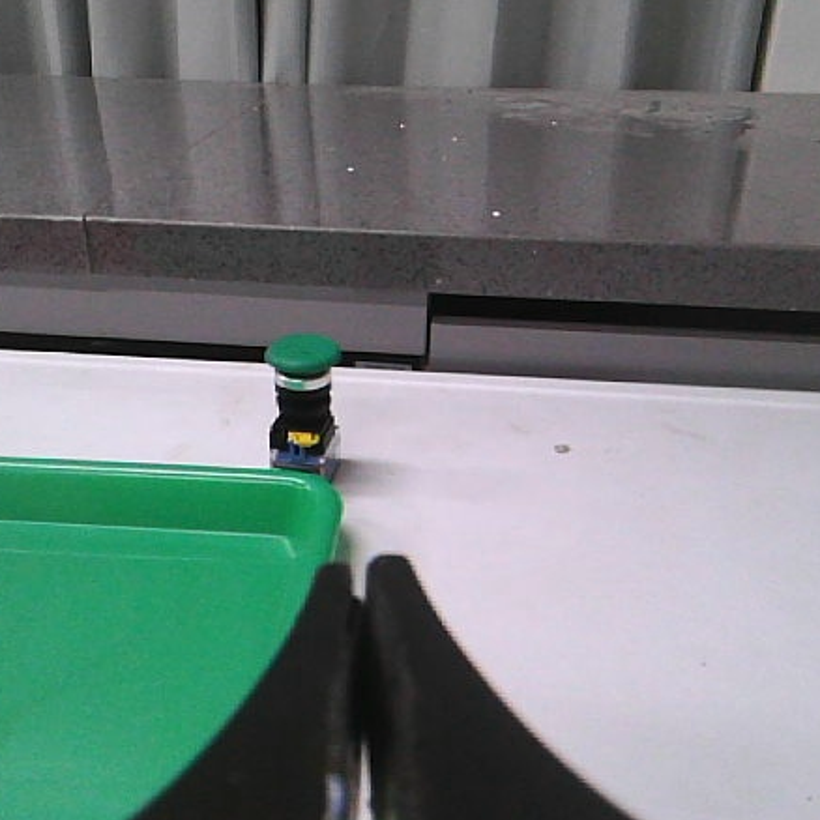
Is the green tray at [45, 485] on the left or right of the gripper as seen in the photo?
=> Left.
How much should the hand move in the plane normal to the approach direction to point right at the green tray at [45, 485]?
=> 0.15 metres to the left / 0.13 metres down.
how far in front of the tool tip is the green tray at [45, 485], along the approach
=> Approximately 0.31 metres.
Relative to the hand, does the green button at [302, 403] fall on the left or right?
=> Left.
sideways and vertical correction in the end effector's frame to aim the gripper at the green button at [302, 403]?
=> 0.03 metres to the left / 0.10 metres down.
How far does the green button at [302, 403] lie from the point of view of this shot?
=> Approximately 0.46 metres.
